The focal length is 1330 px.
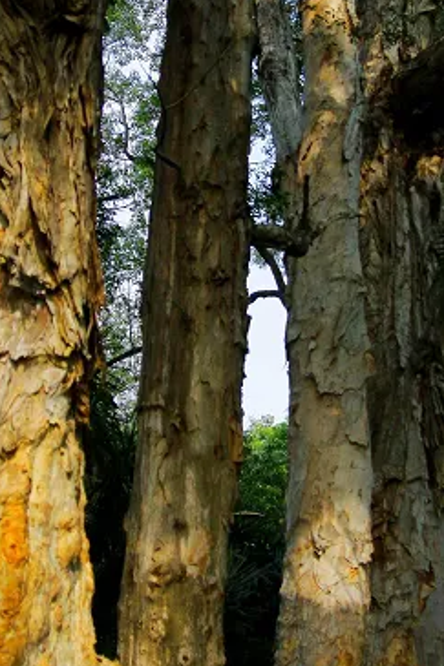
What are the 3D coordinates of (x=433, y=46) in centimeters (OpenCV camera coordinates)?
(161, -217, 999)

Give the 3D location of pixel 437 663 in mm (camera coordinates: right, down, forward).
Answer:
(1717, 2625, 10773)

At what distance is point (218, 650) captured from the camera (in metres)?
6.45

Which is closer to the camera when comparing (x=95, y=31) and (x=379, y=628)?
(x=95, y=31)

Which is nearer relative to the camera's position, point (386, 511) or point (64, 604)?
point (64, 604)

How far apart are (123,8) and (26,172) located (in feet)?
51.4

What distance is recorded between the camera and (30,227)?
11.8ft

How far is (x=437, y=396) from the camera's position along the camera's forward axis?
1049cm

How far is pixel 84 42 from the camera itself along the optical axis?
3.98 meters

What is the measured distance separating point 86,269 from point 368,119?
23.3ft

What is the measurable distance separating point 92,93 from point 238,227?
9.52 ft

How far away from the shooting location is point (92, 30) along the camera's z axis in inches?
158

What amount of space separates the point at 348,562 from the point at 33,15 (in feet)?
16.0

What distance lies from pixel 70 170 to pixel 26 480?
92 cm

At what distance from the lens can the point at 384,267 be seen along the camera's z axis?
1031 cm

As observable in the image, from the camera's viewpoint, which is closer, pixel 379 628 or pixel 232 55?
pixel 232 55

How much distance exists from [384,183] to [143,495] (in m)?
4.72

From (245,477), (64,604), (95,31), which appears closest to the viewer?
(64,604)

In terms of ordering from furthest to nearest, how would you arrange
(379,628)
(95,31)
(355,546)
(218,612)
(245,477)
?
(245,477), (379,628), (355,546), (218,612), (95,31)

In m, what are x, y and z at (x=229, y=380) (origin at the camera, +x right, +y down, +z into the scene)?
(0.04, 0.23, 6.64)

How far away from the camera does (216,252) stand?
6738mm

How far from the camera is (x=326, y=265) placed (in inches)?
340

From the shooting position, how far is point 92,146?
3971 millimetres
